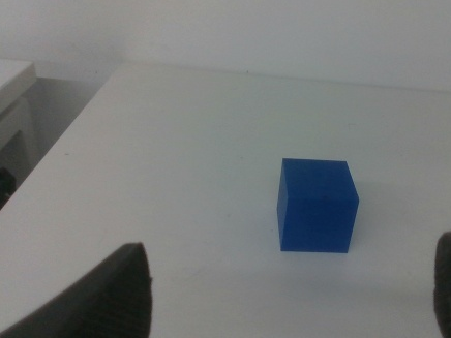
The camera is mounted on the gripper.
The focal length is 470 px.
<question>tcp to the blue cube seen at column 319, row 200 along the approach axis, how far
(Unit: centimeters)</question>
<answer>about 18.1cm</answer>
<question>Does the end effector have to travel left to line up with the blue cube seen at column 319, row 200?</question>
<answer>no</answer>
